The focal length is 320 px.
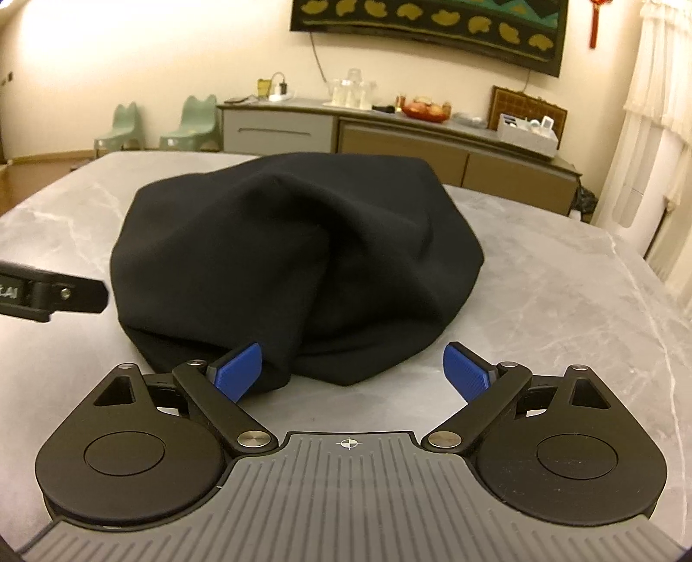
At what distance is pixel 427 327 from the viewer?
26.6cm

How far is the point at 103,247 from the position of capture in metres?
0.339

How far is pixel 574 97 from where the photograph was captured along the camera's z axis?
3.944 ft
